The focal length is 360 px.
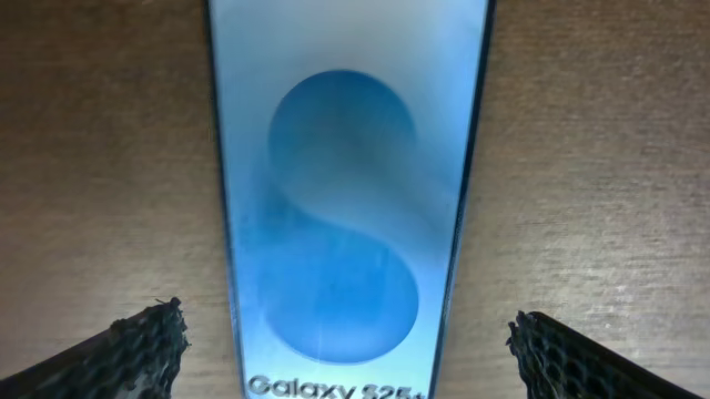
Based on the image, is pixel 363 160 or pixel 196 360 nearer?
pixel 363 160

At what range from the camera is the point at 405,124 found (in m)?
0.11

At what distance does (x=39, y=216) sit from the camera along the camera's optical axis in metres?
0.13

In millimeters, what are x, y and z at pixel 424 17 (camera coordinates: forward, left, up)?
(97, -18, 50)

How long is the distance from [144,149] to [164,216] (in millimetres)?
24

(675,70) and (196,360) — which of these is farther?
(196,360)

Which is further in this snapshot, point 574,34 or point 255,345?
point 255,345

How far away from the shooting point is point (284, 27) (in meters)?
0.10

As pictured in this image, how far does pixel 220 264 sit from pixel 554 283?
0.12 meters

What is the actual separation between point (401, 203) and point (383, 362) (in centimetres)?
6.4

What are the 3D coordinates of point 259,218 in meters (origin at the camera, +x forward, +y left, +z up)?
(0.119, 0.032, -0.006)

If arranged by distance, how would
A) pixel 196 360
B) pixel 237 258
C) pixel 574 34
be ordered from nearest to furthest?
1. pixel 574 34
2. pixel 237 258
3. pixel 196 360

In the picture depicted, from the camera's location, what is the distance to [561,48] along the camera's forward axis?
10.3 centimetres

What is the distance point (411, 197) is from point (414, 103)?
29mm

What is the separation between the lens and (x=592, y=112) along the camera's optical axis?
0.358 ft

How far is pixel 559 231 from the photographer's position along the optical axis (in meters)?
0.12

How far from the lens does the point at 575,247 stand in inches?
4.91

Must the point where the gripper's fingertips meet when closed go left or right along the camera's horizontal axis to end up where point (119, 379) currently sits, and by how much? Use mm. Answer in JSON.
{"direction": "left", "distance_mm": 48}

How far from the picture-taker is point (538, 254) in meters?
0.13

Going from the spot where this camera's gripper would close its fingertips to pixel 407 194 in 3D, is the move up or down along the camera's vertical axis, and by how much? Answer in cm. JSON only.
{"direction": "up", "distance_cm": 3.6}

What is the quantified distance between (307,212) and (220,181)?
0.107ft

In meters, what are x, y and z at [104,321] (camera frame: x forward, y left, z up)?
(0.144, 0.102, -0.049)

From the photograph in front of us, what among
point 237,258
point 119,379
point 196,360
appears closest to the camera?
point 119,379

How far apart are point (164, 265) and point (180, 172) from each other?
0.125 feet

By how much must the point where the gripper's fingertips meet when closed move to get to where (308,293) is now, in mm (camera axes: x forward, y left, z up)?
(31, 16, 1)

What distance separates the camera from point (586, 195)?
0.388ft

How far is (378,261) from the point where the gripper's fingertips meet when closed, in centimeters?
3.0
